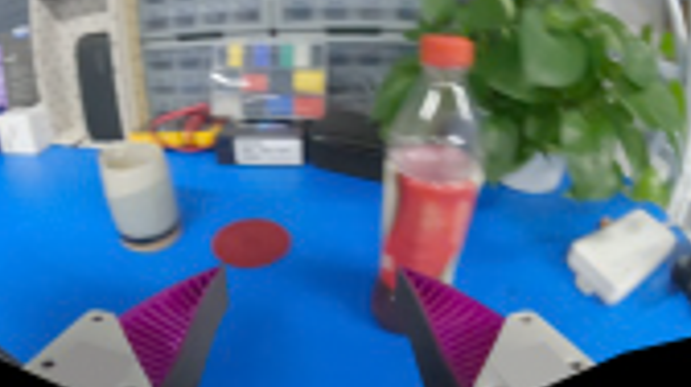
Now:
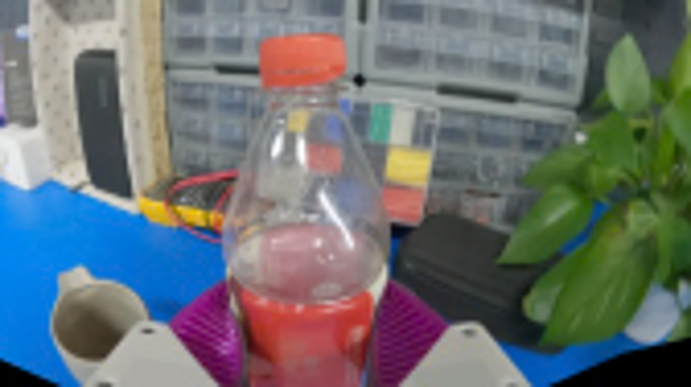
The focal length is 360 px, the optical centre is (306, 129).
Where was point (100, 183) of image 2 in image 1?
[97, 134]
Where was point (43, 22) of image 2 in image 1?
[42, 20]
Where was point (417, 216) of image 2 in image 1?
[321, 113]
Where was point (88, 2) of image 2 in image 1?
[76, 2]
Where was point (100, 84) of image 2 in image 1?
[97, 57]
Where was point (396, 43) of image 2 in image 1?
[296, 5]
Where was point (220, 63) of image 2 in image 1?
[179, 34]
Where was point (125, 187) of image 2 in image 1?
[118, 132]
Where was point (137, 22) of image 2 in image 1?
[123, 10]
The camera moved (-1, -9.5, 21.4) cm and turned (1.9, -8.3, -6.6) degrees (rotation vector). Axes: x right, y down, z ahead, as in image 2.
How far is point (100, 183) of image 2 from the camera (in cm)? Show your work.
Same point in image 1: (97, 134)
Lens distortion: too large to triangulate
Depth by eye ≈ 48.7 cm
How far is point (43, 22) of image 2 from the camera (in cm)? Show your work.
Same point in image 1: (42, 20)
Lens distortion: too large to triangulate
Depth by eye ≈ 46.1 cm
